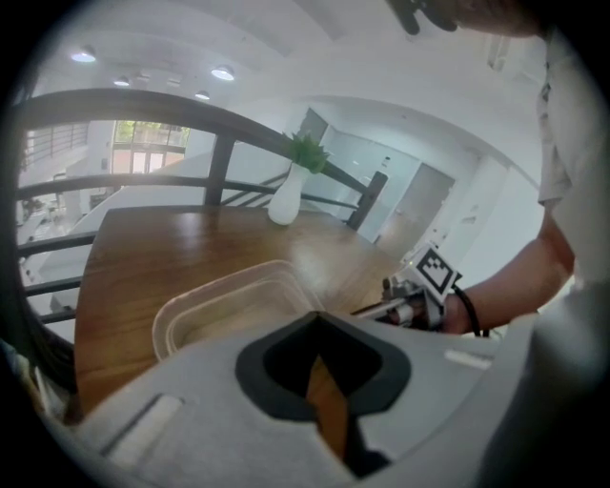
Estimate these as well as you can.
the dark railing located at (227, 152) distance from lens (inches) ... 15.6
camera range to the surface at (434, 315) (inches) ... 5.4
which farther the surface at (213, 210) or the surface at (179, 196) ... surface at (179, 196)
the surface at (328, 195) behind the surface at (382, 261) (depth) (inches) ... 144.4
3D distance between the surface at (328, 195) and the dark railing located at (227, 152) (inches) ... 163.1
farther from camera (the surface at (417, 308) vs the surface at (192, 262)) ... surface at (192, 262)
